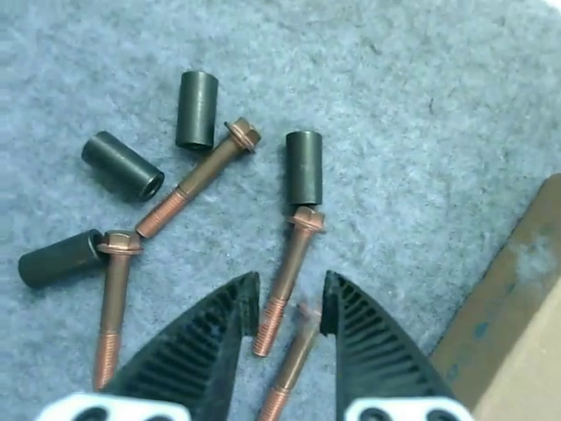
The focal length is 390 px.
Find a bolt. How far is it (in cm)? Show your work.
Position in the image: (242, 139)
Edges: (153, 236), (249, 125)
Span in the image = √((249 - 153)² + (236 - 125)²) = 147 px
Actual span ≈ 7.1 cm
Distance from the camera = focal length × actual span / span in the image = 390 × 7.1 / 147 = 18.8 cm
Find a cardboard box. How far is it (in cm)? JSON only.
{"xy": [497, 354], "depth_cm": 15.5}
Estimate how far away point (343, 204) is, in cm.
20.0
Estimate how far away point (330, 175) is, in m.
0.201
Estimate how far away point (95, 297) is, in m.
0.190
